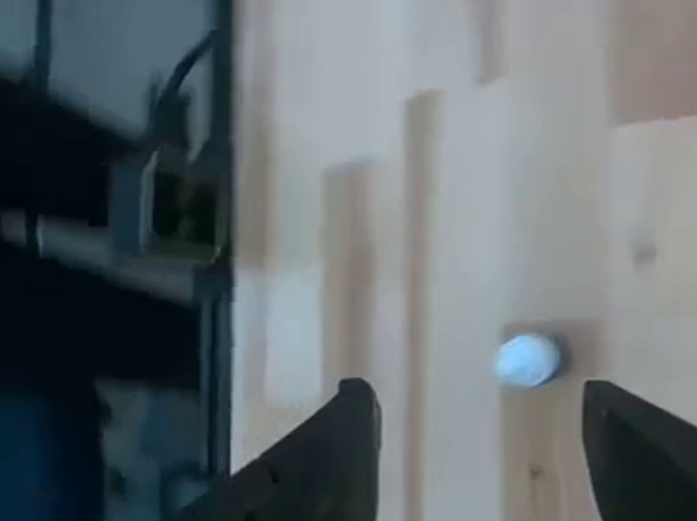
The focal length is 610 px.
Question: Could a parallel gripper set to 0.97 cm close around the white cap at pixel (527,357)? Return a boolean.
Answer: false

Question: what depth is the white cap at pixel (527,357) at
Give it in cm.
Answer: 20.0

